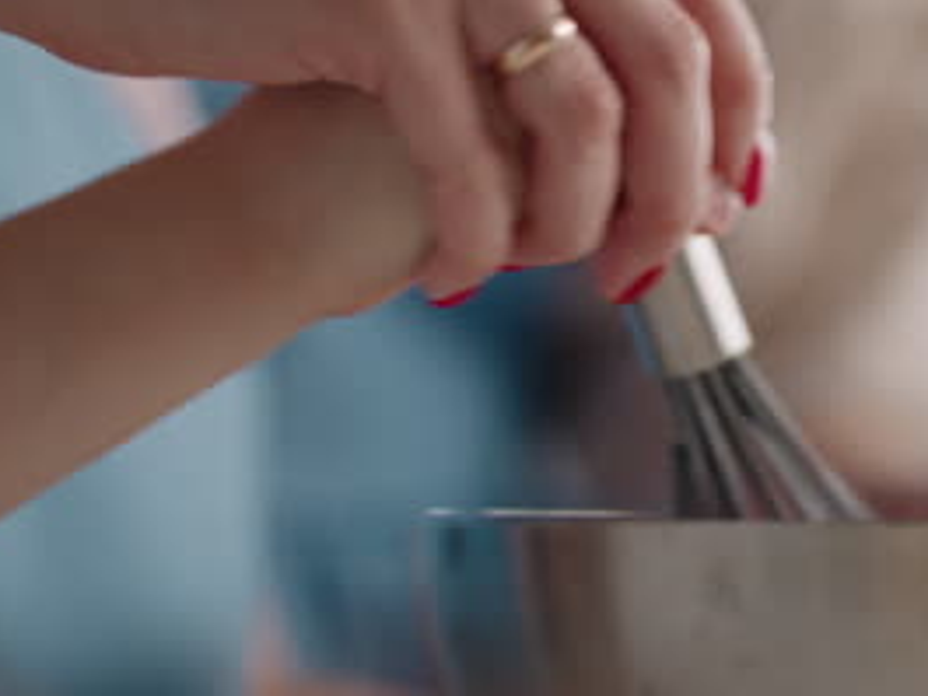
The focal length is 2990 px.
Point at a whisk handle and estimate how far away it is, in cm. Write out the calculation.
Location: (691, 316)
Edges: (677, 375), (709, 239)
Size in the image = √((709 − 677)² + (375 − 239)²) = 140 px
Real size ≈ 3.0 cm
Depth = focal length × real size / size in the image = 2990 × 3.0 / 140 = 64.1 cm
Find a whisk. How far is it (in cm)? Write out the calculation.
Location: (730, 407)
Edges: (667, 271), (786, 519)
Size in the image = √((786 − 667)² + (519 − 271)²) = 275 px
Real size ≈ 5.9 cm
Depth = focal length × real size / size in the image = 2990 × 5.9 / 275 = 64.1 cm
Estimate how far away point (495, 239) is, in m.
0.590
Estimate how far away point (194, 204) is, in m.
0.598
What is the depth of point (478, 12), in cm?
57.6
